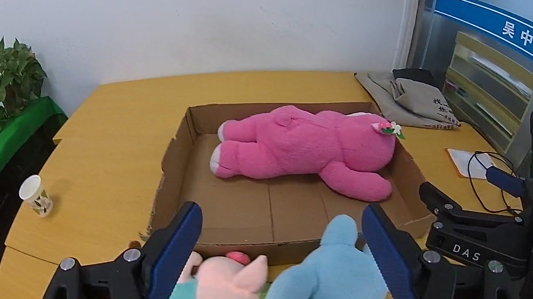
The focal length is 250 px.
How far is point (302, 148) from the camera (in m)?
0.420
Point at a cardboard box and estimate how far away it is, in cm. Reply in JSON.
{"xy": [280, 217], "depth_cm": 39.9}
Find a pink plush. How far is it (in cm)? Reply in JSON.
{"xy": [282, 141], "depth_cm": 42.1}
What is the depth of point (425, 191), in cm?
18.0
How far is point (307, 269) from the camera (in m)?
0.226
